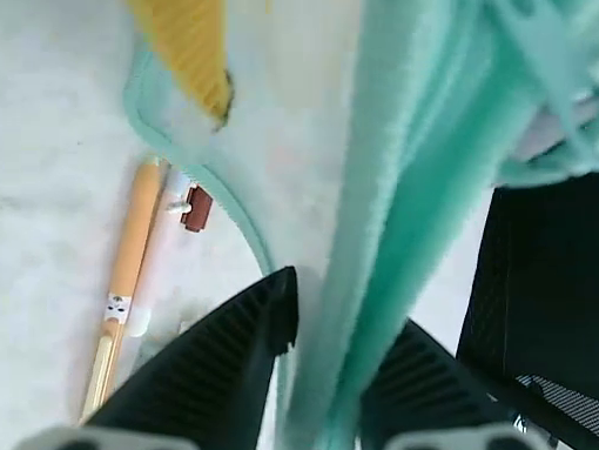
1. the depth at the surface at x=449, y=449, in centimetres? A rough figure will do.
7 cm
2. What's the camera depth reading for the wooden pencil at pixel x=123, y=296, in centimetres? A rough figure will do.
26 cm
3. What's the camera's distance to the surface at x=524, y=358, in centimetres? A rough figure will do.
66 cm
